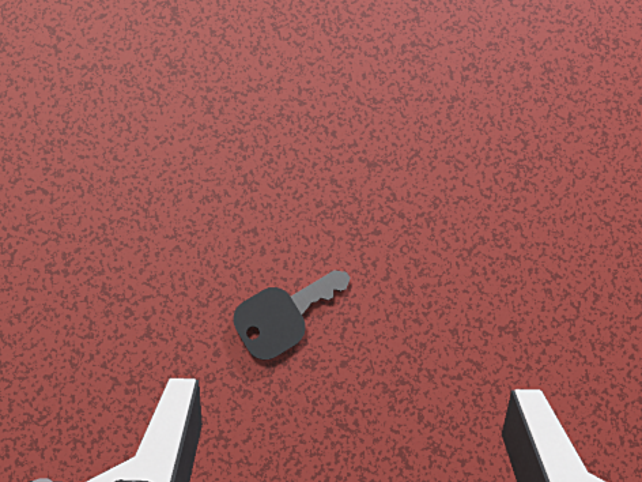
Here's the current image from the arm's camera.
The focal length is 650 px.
How far into the scene is pixel 223,335, counting from the camera? Report lengths in centimetres. Answer: 19.7 centimetres
Give me the depth of the key at 282,315. Report lengths in centimetres. Answer: 19.7 centimetres
What's the depth to pixel 408,179? Report lengths in centimetres. Answer: 21.5 centimetres
Can you tell if pixel 483,159 is more than 10 centimetres away from the camera? Write 1 for yes and 0 for no. Answer: 1
